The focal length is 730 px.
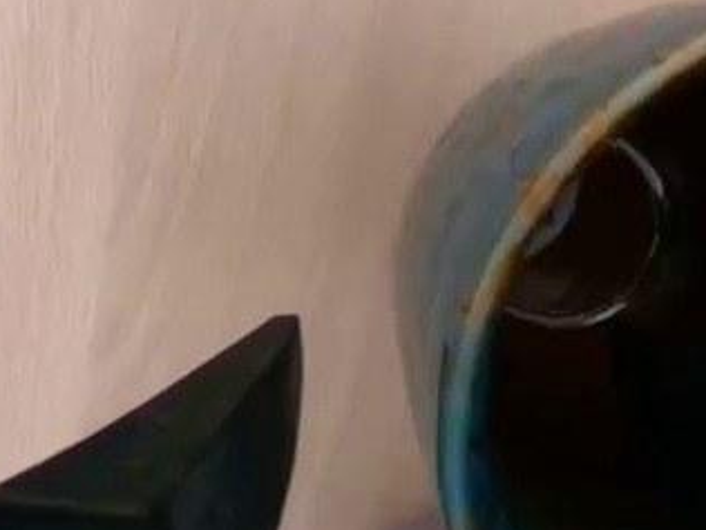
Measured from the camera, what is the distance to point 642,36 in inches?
3.40

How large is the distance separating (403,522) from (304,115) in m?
0.118

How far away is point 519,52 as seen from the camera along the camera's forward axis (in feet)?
0.591

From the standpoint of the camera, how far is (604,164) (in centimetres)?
18.2

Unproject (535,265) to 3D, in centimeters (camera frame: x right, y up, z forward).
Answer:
(5.0, 0.0, 19.5)

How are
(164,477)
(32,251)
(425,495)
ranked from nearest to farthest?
(164,477) → (32,251) → (425,495)

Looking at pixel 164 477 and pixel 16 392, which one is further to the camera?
pixel 16 392

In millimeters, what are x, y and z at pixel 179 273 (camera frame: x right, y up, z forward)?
(-44, -2, 191)

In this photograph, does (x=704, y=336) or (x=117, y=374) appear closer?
(x=704, y=336)

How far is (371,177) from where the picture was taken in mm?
187

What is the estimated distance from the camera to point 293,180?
18.6 centimetres

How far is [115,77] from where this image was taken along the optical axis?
0.578 ft

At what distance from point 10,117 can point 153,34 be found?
0.130 feet

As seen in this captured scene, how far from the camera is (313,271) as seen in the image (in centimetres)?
19.3

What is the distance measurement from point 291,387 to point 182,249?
100 millimetres

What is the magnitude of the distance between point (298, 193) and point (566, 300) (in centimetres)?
7.8

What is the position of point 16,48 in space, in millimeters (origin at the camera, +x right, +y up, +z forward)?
(-79, 51, 173)

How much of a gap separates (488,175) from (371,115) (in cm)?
9.6

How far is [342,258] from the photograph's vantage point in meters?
0.192

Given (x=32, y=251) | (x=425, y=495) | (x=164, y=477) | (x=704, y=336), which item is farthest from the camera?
(x=425, y=495)

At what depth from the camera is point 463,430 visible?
0.263 ft

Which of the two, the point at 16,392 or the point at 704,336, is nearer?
the point at 704,336

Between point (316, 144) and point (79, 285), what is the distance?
70 mm
